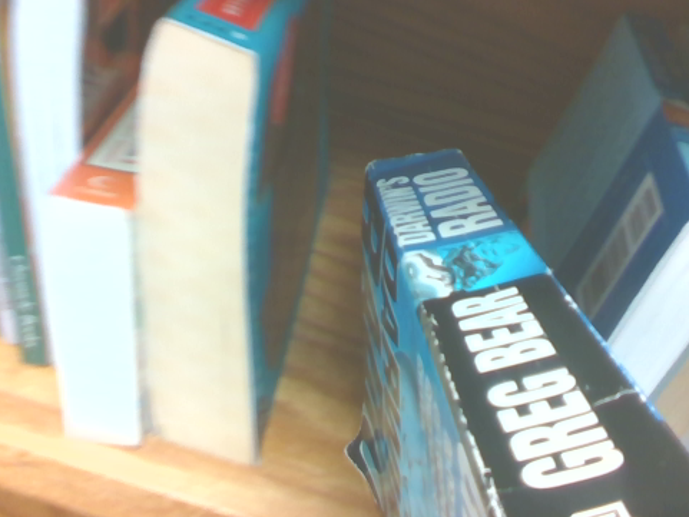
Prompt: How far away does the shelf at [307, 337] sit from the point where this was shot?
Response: 0.337 m

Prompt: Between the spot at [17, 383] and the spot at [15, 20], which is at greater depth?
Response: The spot at [17, 383]

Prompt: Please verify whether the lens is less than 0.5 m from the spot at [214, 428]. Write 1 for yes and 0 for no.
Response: 1

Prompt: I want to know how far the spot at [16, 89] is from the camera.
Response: 0.238 m

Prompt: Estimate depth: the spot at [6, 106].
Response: 0.242 m

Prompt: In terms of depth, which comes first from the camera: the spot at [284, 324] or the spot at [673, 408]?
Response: The spot at [673, 408]

